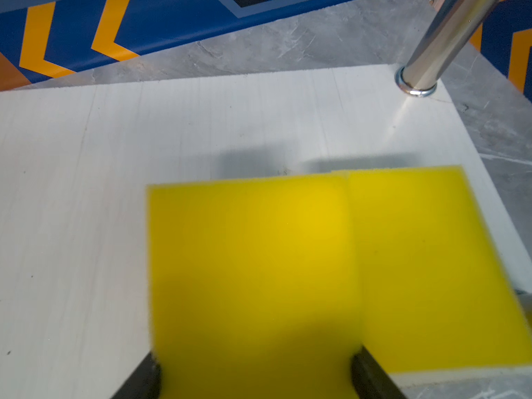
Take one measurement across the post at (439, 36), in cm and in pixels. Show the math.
Real size ≈ 2.4 cm
Edge pixels: (428, 28), (459, 51)
Size in pixels = √((459 − 428)² + (51 − 28)²) = 39 px
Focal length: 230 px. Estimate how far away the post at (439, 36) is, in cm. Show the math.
Distance = focal length × real size ÷ size in pixels = 230 × 2.4 ÷ 39 = 14.2 cm
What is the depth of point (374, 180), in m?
0.121
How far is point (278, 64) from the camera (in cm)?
28.4
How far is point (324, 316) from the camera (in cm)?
7.3
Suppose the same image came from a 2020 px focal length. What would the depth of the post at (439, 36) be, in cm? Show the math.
Distance = focal length × real size ÷ size in pixels = 2020 × 2.4 ÷ 39 = 124.3 cm
